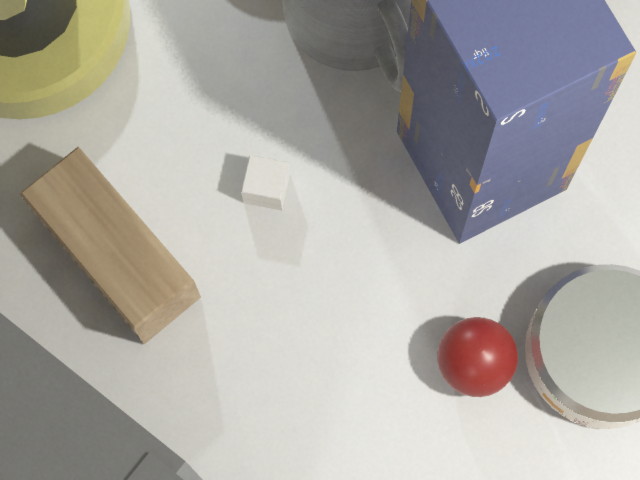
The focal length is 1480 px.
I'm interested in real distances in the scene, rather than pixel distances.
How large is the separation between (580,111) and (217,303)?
244mm

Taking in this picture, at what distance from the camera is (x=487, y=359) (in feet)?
2.525

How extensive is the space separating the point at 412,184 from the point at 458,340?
10.7 cm

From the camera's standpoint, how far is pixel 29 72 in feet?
2.695

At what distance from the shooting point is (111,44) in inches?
32.69

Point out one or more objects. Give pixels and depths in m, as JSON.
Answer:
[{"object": "mug", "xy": [352, 33], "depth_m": 0.803}, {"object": "block", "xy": [265, 182], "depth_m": 0.817}]

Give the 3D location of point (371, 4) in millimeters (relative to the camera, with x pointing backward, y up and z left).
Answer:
(-767, 122, -27)

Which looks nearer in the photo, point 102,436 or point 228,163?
point 102,436

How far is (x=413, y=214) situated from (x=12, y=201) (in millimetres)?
227

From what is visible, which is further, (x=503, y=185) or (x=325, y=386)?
(x=325, y=386)

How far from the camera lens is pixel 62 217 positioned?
791mm

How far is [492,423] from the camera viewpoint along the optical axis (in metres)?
0.803

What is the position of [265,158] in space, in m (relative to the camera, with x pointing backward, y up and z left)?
(-0.820, 0.045, 0.030)

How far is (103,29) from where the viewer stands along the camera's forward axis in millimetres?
827

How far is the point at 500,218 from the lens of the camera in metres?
0.819

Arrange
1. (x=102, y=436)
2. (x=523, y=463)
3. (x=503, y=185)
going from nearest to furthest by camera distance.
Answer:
(x=102, y=436)
(x=503, y=185)
(x=523, y=463)

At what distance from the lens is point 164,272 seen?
2.568 ft

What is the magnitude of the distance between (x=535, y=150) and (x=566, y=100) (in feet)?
0.201
